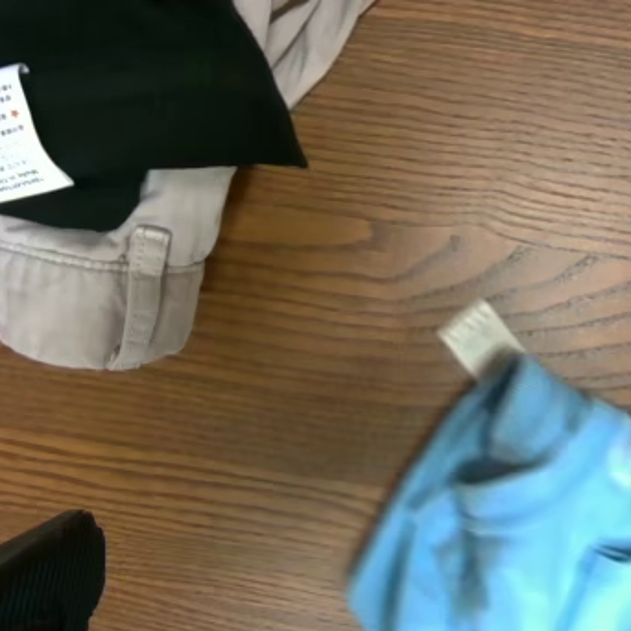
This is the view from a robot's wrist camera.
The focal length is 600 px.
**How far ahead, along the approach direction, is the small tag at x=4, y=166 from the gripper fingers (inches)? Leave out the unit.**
3.6

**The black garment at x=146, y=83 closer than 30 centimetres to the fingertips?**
Yes.

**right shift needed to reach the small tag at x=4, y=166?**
No.

